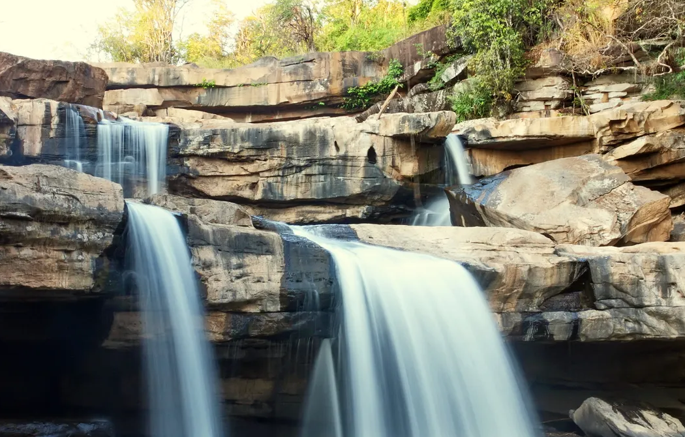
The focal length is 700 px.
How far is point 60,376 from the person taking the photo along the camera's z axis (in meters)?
9.79

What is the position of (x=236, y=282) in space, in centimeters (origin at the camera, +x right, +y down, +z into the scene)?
(-132, 80, 873)

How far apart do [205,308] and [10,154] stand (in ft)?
24.8

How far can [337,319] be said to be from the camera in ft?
31.4

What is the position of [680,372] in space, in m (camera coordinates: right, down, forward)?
(5.57, 2.53, 11.53)

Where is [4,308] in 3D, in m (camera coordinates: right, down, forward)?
(-4.11, 1.10, 8.48)

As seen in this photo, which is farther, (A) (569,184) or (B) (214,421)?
(A) (569,184)

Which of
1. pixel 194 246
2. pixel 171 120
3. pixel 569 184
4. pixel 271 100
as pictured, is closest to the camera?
pixel 194 246

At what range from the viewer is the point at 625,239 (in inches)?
522

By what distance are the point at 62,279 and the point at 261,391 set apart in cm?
350

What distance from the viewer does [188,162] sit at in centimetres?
1502

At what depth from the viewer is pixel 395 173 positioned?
14949mm

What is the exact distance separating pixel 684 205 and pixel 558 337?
7582 millimetres

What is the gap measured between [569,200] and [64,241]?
32.0ft

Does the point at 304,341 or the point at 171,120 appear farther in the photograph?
the point at 171,120

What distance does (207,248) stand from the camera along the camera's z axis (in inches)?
343

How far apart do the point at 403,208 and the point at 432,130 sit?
180cm

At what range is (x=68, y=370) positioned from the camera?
383 inches

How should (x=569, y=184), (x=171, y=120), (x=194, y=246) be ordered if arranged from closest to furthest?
(x=194, y=246) → (x=569, y=184) → (x=171, y=120)

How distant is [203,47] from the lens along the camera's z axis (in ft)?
119

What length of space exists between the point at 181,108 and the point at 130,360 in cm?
1478

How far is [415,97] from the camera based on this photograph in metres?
20.9

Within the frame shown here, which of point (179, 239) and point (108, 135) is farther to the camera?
point (108, 135)
